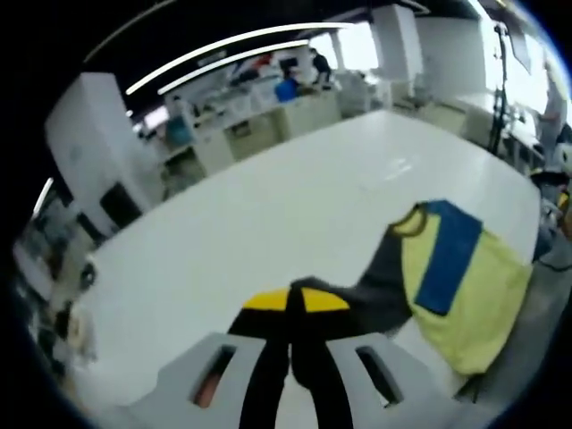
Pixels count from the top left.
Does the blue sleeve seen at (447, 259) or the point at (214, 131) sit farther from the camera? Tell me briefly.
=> Looks like the point at (214, 131).
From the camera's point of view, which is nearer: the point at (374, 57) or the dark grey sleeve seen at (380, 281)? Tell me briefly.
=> the dark grey sleeve seen at (380, 281)
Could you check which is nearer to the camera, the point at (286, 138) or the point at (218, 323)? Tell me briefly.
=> Going with the point at (218, 323).
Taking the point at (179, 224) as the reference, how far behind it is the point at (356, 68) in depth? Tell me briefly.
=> Estimated 3.26m.
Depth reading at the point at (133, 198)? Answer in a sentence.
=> It's about 1.76m away.
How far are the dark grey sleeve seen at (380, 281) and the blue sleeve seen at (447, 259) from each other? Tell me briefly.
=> 0.17m
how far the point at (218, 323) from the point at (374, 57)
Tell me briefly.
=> Roughly 5.42m.
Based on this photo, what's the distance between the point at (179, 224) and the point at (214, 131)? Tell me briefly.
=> Roughly 1.66m in a straight line.
